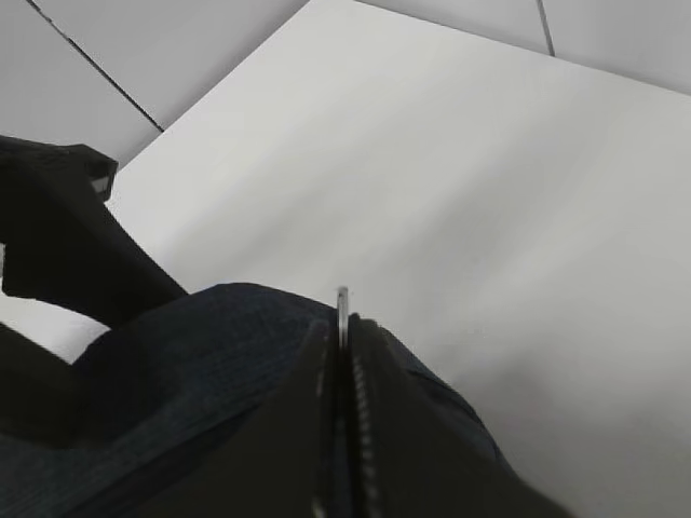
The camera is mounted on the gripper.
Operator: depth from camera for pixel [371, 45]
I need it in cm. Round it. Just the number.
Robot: 58
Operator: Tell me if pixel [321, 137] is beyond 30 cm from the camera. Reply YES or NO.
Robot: YES.
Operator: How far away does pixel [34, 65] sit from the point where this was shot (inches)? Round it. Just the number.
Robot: 23
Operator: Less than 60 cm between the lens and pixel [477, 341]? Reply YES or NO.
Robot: YES.
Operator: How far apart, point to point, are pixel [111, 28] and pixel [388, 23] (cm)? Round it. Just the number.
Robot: 32
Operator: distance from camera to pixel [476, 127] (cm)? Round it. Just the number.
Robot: 42
